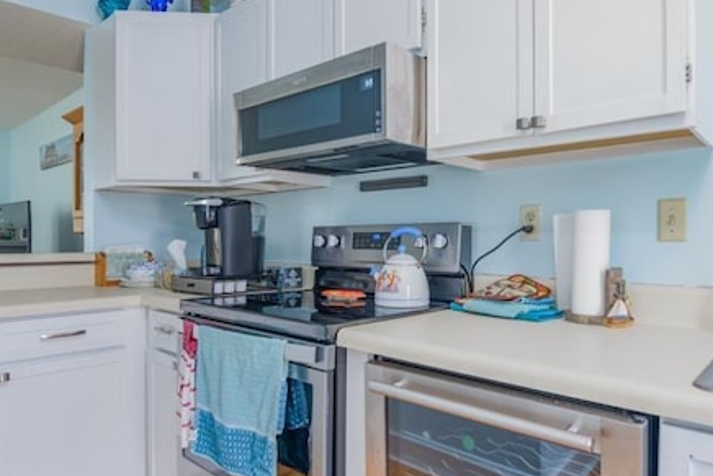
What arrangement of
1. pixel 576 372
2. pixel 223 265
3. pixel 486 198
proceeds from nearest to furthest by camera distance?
pixel 576 372
pixel 486 198
pixel 223 265

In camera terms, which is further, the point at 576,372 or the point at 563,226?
the point at 563,226

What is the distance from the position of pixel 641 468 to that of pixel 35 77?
16.9ft

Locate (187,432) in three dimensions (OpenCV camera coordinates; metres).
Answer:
(-0.52, 0.61, 1.65)

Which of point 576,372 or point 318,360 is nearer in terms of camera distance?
point 576,372

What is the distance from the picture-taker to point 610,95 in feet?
3.56

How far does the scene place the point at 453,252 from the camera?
65.3 inches

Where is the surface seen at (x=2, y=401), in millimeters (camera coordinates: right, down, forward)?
(-1163, 545, 1833)

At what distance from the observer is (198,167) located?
2384mm

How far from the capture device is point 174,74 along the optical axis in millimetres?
2390

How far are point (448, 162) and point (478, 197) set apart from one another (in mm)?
225

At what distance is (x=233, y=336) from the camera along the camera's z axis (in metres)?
1.47

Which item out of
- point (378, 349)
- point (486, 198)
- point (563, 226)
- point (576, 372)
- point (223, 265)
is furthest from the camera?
point (223, 265)

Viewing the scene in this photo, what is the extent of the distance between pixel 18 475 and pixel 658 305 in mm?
2118

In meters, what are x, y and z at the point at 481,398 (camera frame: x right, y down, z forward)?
(0.24, 0.30, 0.93)

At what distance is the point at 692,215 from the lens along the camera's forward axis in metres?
1.21

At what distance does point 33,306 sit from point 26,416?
38 cm

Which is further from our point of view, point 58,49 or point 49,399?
point 58,49

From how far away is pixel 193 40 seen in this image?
7.77ft

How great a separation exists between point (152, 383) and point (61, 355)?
32 centimetres

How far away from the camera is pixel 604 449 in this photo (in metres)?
0.76

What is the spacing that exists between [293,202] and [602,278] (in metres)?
1.57

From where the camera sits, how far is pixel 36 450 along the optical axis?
74.6 inches
